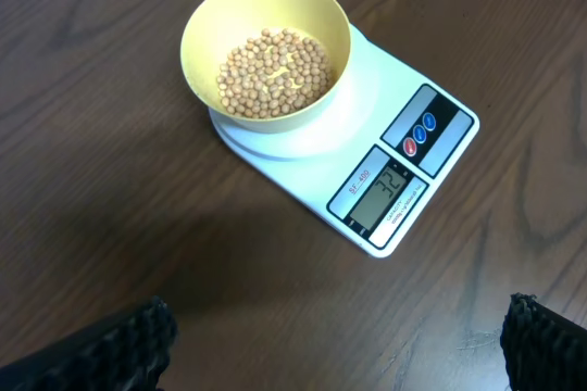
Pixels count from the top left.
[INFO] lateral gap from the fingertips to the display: Right 36 mm.
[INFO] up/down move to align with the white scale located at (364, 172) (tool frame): Down 35 mm.
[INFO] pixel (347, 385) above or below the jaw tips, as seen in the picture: Below.
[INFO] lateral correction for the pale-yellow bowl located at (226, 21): Left 88 mm.
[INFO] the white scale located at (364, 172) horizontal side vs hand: Right.
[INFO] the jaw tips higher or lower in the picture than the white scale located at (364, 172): Lower.
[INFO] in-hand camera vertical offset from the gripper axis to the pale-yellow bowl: Up 74 mm.
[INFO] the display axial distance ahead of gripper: 183 mm.
